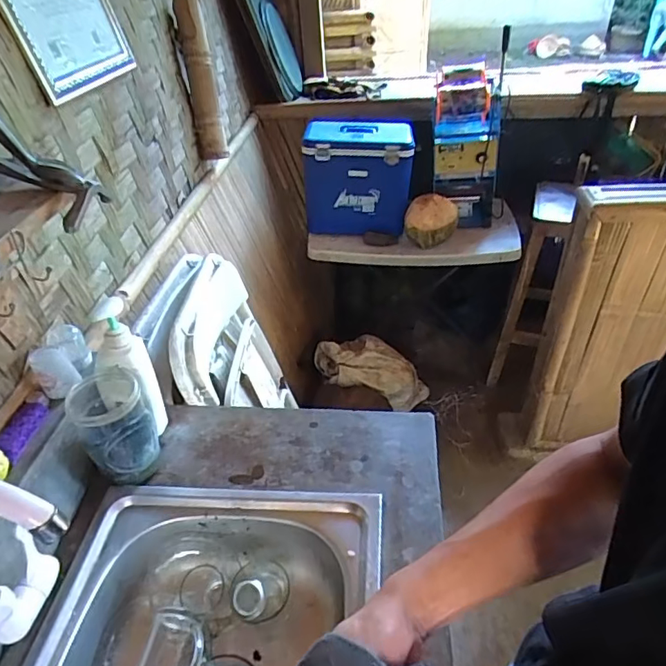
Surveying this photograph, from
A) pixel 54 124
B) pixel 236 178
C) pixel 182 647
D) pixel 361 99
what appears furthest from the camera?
pixel 361 99

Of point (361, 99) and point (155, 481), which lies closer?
point (155, 481)

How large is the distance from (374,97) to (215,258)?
1.220 metres

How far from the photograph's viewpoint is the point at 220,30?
1759 millimetres

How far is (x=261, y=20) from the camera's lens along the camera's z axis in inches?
76.09

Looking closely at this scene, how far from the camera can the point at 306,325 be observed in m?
2.094

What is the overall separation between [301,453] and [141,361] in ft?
0.920

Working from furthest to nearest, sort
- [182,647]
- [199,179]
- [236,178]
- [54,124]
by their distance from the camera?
[236,178], [199,179], [54,124], [182,647]

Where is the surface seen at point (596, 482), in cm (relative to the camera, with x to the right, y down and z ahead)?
(22.5, 12.8, 44.6)

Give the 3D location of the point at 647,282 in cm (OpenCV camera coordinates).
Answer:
(82.4, -13.3, 136.6)

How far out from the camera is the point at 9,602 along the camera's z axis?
0.539 meters

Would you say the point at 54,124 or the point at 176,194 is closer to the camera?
the point at 54,124

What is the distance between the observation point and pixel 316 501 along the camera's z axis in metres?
0.732

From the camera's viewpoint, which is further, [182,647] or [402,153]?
[402,153]

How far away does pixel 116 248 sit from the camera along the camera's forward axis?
1.044 m

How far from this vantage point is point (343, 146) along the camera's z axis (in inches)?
67.81

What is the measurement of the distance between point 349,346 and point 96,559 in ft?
4.368

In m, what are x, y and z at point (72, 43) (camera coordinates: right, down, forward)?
(-0.479, -0.533, 0.961)

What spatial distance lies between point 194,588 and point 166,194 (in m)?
0.886

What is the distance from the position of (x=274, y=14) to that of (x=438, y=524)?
1.982 metres

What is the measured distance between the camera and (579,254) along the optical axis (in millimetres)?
1330

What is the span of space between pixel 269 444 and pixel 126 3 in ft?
3.510

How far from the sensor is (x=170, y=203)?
127.1 centimetres
